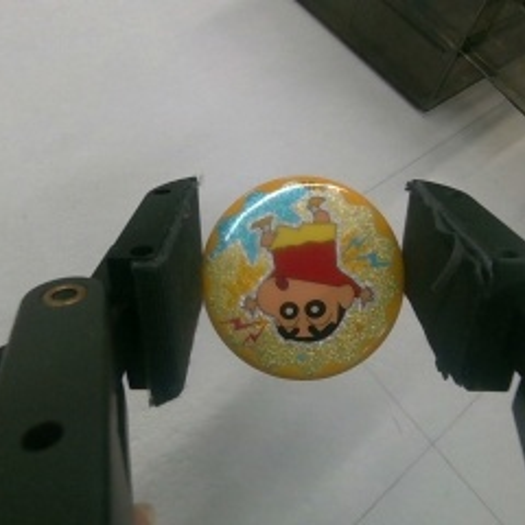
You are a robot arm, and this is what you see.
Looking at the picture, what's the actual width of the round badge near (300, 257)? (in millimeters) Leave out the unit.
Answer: 40
